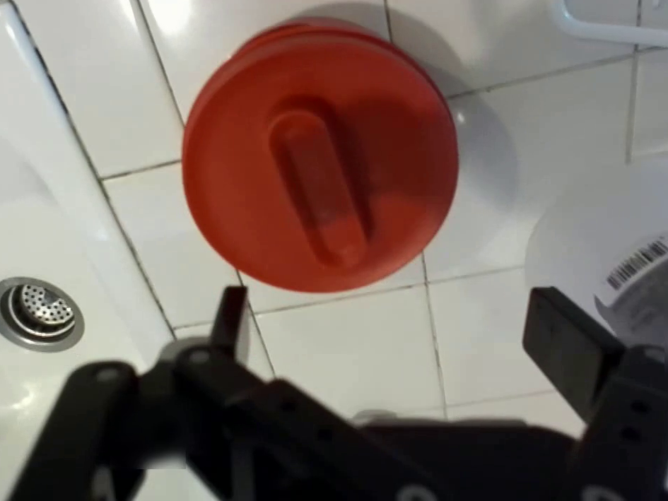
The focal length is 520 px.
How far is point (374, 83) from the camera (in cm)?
19.3
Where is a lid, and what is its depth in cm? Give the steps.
Pixel: (290, 182)
Edge pixels: (222, 257), (416, 63)
Span in the image = √((416 − 222)² + (257 − 63)²) = 274 px
Actual span ≈ 11.6 cm
Distance = focal length × actual span ÷ span in the image = 520 × 11.6 ÷ 274 = 22.0 cm
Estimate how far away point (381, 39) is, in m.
0.235
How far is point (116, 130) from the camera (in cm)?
27.3
